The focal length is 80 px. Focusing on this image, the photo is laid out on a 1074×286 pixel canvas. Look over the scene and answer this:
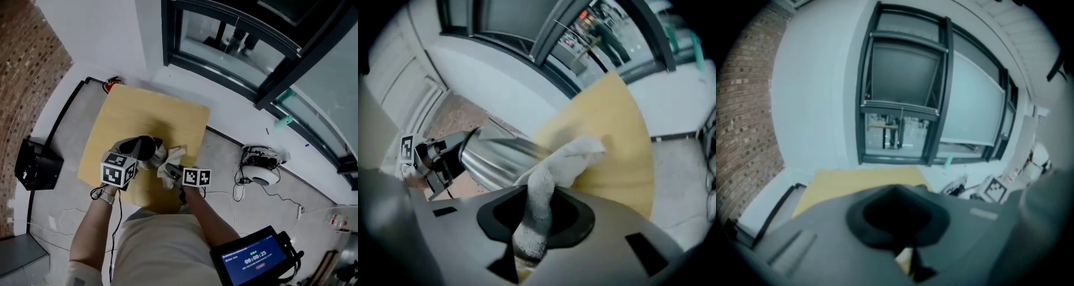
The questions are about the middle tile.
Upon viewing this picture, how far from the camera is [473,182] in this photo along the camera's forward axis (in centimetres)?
123.6

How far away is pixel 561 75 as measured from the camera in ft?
2.507

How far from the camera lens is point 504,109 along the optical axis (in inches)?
41.39

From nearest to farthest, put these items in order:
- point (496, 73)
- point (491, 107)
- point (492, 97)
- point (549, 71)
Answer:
point (496, 73)
point (549, 71)
point (492, 97)
point (491, 107)

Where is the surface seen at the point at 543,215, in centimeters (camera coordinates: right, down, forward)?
(0.7, 8.0, 7.7)

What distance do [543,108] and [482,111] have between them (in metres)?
1.348

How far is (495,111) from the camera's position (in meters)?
1.223

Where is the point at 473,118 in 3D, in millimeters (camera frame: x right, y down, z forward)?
(-1209, -467, 1333)

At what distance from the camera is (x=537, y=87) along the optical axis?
663 millimetres

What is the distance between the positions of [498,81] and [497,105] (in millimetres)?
424

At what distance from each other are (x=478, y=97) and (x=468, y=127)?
24.49 inches

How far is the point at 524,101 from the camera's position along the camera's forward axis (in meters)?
0.750

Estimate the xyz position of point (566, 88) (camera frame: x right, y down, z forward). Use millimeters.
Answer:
(306, -584, 768)

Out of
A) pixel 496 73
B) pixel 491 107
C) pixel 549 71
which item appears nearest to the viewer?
pixel 496 73

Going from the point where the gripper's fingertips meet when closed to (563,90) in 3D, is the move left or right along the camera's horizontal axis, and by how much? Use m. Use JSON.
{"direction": "right", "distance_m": 0.272}

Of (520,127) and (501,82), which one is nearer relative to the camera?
(501,82)

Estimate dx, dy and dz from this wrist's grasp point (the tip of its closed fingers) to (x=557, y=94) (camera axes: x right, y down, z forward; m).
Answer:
(0.206, -0.533, 0.644)

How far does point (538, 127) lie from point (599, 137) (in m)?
0.953

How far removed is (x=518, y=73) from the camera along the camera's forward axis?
1.970 feet

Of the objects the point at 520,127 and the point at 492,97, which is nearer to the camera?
the point at 492,97

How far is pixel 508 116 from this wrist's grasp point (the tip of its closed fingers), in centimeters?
122.2

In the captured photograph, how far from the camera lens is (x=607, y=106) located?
0.156 metres

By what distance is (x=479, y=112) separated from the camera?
1.391 m

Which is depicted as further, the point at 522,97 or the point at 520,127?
the point at 520,127

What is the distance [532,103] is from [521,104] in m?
0.150

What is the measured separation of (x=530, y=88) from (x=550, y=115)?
29.5 cm
